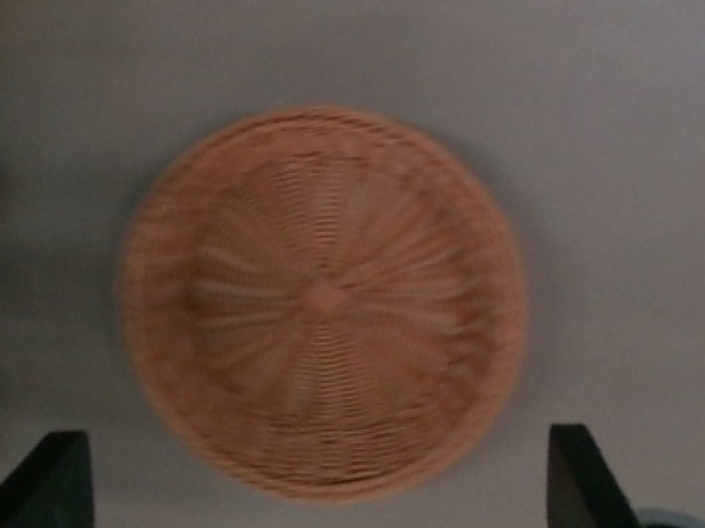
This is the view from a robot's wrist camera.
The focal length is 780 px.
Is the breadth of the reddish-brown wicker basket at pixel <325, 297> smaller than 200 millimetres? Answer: no
